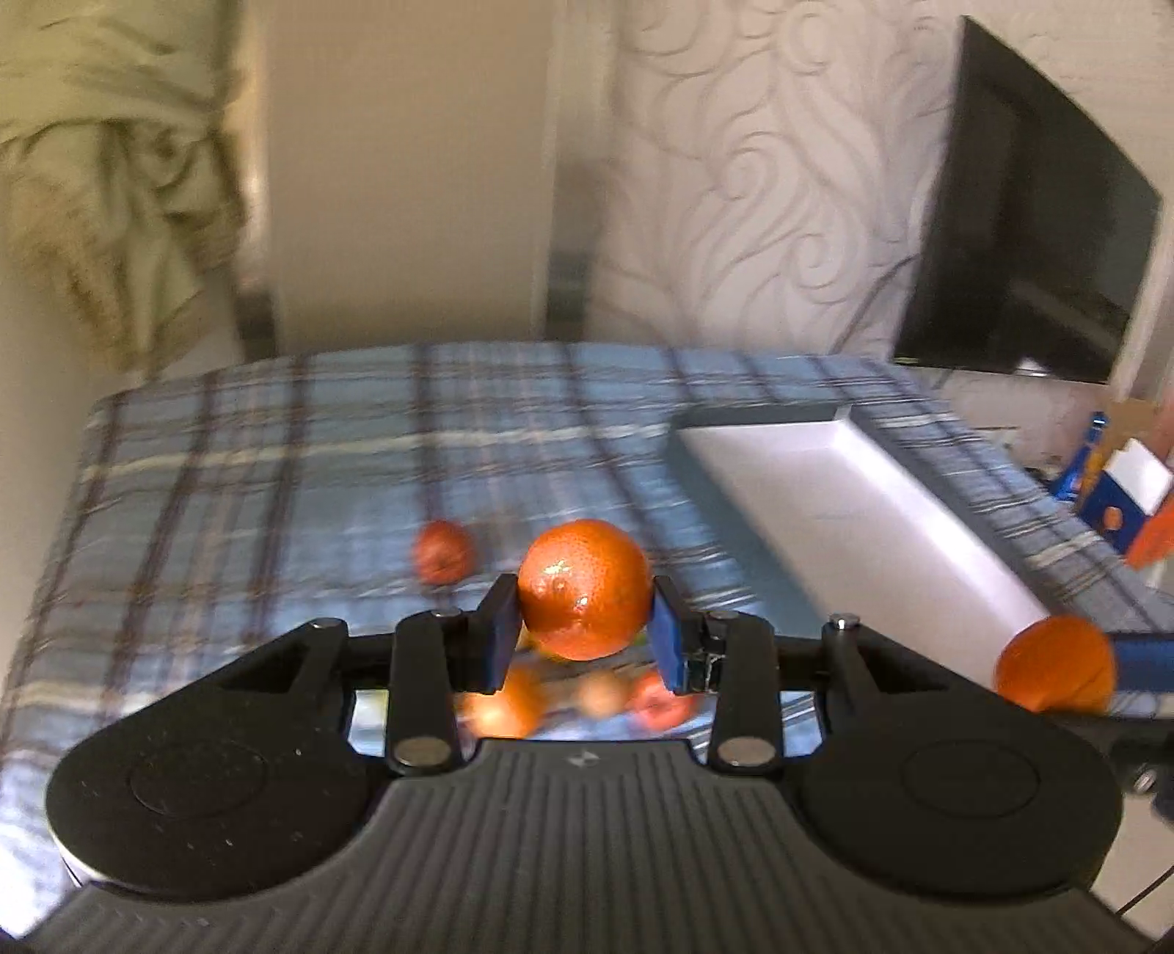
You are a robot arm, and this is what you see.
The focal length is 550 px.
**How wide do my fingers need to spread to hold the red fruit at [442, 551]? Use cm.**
approx. 3.6 centimetres

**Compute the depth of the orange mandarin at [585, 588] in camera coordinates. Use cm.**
approx. 12.5 centimetres

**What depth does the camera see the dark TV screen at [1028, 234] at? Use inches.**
approx. 23.8 inches

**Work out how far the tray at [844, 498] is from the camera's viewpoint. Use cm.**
approx. 37.6 centimetres

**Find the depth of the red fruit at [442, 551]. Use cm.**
approx. 27.9 centimetres

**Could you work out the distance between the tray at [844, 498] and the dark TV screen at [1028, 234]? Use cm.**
approx. 68.4 centimetres

